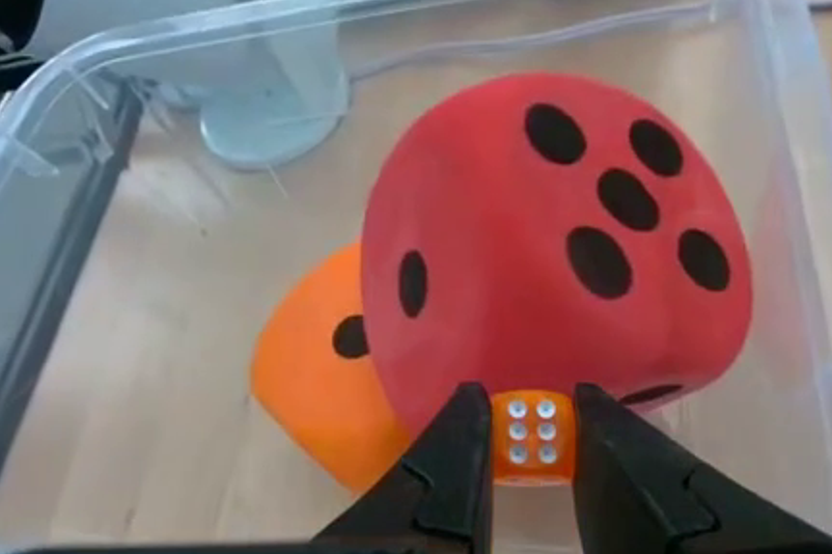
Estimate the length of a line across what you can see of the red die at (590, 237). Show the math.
Physical size ≈ 10.1 cm
Edge pixels: (360, 278), (732, 212)
Apparent size = √((732 - 360)² + (278 - 212)²) = 378 px
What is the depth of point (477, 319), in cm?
13.8
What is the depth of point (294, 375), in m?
0.216
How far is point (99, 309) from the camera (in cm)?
37.9
